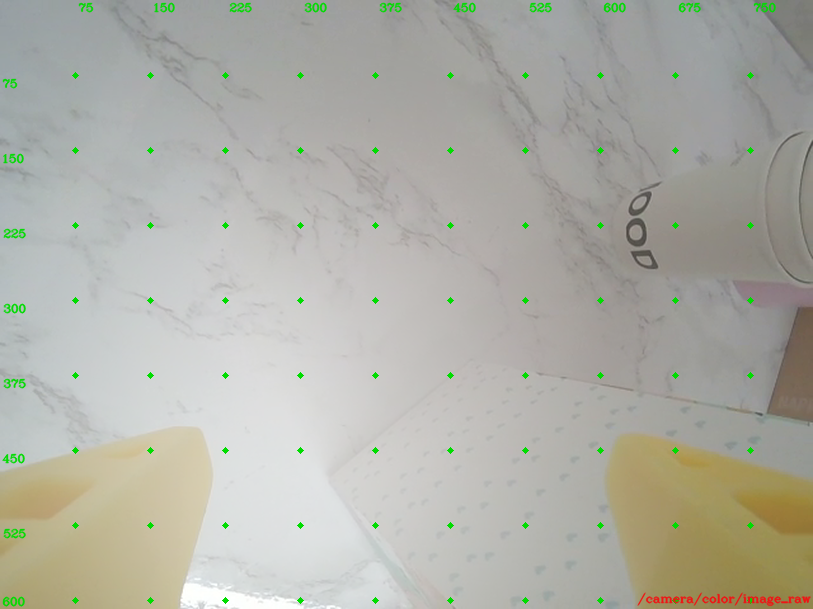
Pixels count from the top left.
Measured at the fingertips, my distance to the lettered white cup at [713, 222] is 27 cm.
